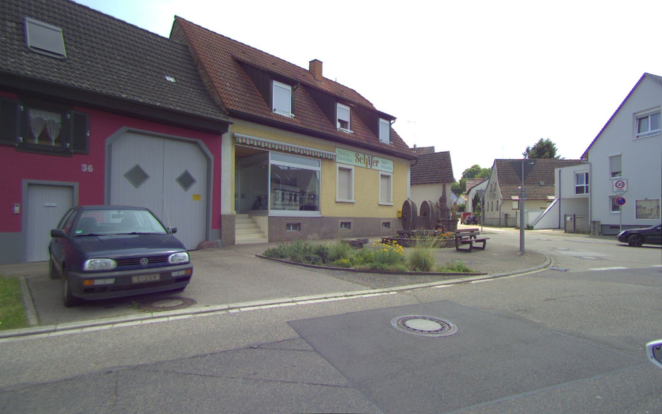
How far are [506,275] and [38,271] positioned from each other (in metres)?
10.2

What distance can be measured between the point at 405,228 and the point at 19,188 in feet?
41.3

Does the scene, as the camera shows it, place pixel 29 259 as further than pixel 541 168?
No

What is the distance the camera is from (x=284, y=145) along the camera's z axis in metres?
14.3

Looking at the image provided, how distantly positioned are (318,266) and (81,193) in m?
6.92

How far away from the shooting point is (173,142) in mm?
11451

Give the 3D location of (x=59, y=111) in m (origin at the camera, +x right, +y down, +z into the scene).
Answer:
(-7.31, -2.50, 9.06)

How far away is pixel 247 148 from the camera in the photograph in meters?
13.7

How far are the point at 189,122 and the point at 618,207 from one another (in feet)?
100

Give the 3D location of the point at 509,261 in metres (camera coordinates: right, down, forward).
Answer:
(5.06, 1.44, 9.76)

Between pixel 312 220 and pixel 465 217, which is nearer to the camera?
pixel 312 220

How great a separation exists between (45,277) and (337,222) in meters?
11.6

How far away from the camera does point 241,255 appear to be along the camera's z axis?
32.6ft

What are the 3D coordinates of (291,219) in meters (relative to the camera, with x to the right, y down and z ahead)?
(-1.84, 0.43, 14.70)

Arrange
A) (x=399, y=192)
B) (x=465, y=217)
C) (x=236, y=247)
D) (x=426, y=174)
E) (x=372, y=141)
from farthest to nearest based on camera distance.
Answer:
1. (x=465, y=217)
2. (x=426, y=174)
3. (x=399, y=192)
4. (x=372, y=141)
5. (x=236, y=247)

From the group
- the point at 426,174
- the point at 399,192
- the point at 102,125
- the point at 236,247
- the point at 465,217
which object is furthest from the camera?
the point at 465,217

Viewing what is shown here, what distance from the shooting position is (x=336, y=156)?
16854 millimetres

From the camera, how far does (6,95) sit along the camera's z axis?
833cm

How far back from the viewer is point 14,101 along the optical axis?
8.44 meters

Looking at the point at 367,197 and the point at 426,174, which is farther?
the point at 426,174

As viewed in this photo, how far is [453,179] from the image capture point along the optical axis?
3321 cm

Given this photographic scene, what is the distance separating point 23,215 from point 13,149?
160 centimetres

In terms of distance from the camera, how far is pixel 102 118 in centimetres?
979
